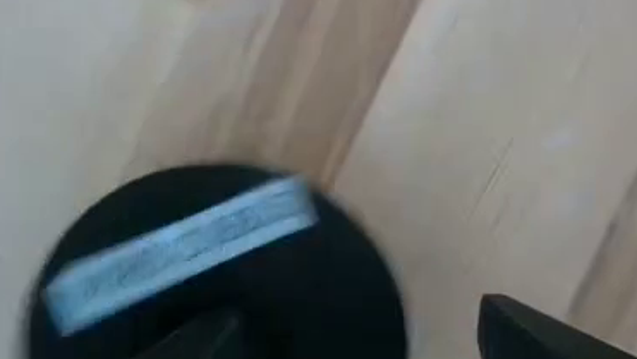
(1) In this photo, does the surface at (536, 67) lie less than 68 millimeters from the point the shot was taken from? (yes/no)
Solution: No.
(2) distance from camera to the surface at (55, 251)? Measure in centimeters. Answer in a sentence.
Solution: Looking through the camera, the surface at (55, 251) is about 11.5 centimeters away.
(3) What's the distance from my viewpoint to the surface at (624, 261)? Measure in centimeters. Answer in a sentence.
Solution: The range from the camera to the surface at (624, 261) is 14.0 centimeters.
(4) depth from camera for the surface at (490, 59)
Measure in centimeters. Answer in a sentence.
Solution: The distance between the lens and the surface at (490, 59) is 13.5 centimeters.
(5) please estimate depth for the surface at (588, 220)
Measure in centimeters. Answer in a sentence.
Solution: Seen from the camera, the surface at (588, 220) lies at a depth of 13.9 centimeters.
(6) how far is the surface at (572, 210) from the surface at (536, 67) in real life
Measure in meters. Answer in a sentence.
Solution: The actual distance between the surface at (536, 67) and the surface at (572, 210) is close to 0.036 meters.
